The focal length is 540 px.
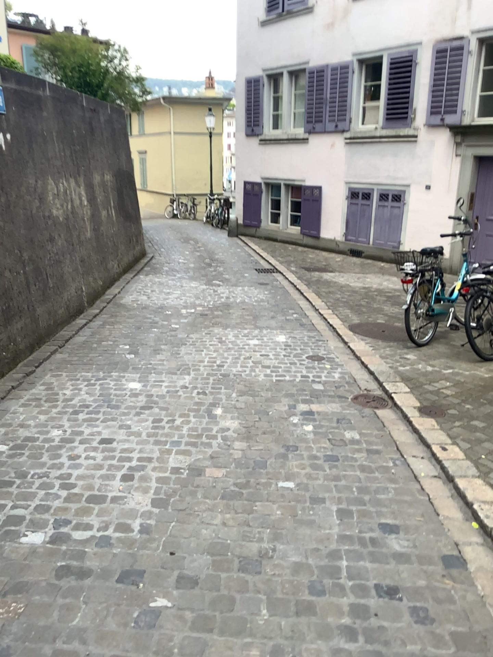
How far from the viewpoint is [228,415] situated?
362 centimetres

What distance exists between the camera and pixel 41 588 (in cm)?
203

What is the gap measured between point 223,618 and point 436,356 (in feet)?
11.6

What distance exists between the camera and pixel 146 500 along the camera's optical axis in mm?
2615

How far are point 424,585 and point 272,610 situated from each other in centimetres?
64

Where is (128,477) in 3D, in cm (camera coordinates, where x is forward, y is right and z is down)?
(281, -61, 81)

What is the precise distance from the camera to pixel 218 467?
2.96 meters

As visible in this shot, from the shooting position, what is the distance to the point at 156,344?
16.1 ft

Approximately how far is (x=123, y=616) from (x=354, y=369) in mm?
3088

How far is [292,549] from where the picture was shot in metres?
2.32

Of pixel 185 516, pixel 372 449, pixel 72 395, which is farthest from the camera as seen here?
pixel 72 395

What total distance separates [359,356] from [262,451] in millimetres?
2020

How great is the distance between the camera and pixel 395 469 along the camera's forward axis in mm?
3035

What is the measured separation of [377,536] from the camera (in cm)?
244

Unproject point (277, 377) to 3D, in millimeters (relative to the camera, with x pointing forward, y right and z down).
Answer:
(4355, 257, 452)

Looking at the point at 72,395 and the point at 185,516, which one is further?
the point at 72,395

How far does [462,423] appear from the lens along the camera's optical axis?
352 cm

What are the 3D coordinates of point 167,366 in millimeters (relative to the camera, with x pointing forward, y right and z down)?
(4406, -641, 374)

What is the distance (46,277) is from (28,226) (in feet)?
1.56

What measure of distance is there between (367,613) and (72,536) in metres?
1.25

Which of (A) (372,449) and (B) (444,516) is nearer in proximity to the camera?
(B) (444,516)

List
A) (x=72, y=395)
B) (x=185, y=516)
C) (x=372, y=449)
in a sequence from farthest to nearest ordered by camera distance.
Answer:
(x=72, y=395), (x=372, y=449), (x=185, y=516)
